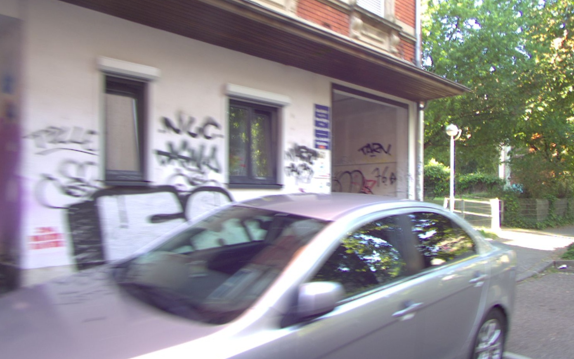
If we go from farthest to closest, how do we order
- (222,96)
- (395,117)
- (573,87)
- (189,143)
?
(573,87), (395,117), (222,96), (189,143)

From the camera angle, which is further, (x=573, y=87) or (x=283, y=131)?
(x=573, y=87)

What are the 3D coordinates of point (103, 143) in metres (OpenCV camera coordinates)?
(-2.25, -0.42, 5.17)

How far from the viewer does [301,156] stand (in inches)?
277

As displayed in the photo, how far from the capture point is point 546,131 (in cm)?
2190

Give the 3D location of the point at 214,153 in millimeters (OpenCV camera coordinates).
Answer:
(-1036, -356, 5982)

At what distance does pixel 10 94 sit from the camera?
4.83m

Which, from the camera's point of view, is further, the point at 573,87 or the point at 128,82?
the point at 573,87

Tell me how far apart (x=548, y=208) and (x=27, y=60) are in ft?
59.6

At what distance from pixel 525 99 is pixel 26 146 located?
14.1 m

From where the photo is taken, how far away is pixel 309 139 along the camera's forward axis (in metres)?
7.21

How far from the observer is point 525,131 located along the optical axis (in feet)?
81.1

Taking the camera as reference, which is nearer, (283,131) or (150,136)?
(150,136)

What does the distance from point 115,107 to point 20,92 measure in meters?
1.19

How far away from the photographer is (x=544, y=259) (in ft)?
28.1

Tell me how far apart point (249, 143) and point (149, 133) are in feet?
5.37

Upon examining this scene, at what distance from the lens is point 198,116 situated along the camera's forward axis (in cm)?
586

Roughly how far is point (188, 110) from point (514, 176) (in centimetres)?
1492

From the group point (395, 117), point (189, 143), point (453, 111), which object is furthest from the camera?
point (453, 111)

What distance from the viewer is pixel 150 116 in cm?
542

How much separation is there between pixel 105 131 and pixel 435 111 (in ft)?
44.8

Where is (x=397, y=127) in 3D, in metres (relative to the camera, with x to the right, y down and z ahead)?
(2.59, -1.18, 9.50)

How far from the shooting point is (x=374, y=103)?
1006cm
